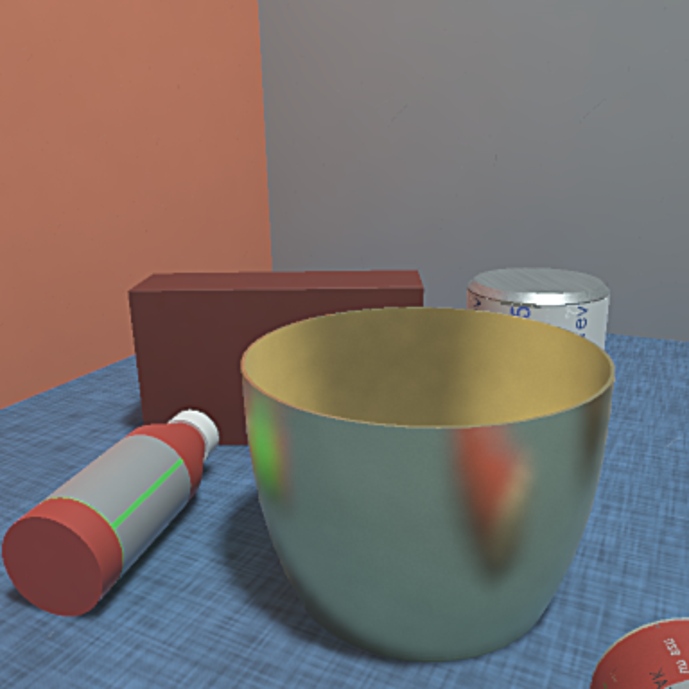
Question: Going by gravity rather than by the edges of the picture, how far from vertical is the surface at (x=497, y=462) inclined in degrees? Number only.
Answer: 1

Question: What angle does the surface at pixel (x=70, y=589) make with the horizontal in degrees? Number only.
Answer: 90

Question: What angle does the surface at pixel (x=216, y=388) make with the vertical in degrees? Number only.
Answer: 0

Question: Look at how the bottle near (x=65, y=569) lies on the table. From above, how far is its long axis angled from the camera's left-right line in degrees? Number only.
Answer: 76

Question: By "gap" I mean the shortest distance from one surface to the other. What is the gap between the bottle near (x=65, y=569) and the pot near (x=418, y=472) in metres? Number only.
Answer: 0.05

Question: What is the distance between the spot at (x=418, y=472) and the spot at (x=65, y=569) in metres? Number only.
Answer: 0.16

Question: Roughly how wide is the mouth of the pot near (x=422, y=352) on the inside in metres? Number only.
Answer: 0.14

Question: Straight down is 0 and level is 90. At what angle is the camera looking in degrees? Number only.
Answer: 72

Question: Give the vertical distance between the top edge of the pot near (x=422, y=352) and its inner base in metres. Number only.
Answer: 0.10

